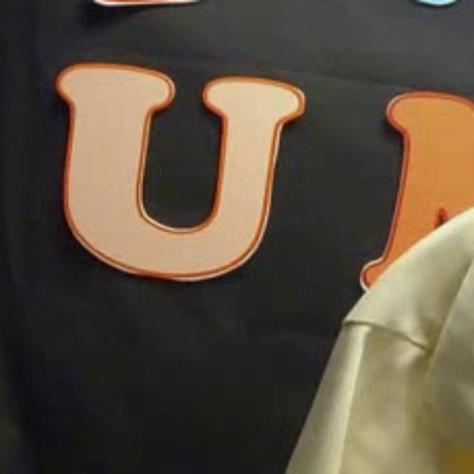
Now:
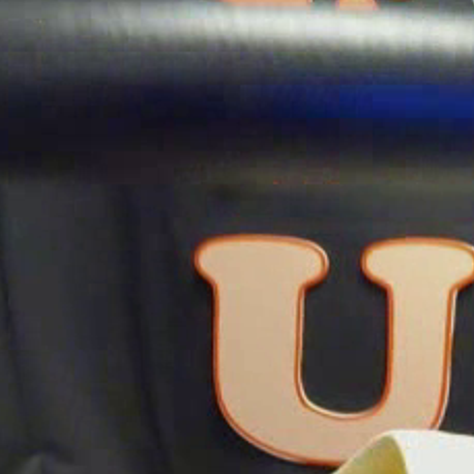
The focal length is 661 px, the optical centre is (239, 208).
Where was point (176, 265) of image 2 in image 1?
[37, 91]
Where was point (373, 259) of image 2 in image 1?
[214, 92]
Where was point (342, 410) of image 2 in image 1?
[176, 226]
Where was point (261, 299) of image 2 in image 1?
[113, 120]
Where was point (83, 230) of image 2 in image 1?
out of view
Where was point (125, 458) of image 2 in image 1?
out of view
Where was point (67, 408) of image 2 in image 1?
out of view
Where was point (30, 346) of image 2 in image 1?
out of view
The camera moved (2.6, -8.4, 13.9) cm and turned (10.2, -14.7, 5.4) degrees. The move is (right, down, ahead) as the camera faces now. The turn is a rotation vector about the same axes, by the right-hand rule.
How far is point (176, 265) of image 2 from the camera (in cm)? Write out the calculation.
Same point in image 1: (37, 91)
Lens distortion: too large to triangulate
Estimated depth ≈ 80.4 cm
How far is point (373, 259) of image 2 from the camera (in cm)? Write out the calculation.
Same point in image 1: (214, 92)
Lens distortion: too large to triangulate
Estimated depth ≈ 72.5 cm
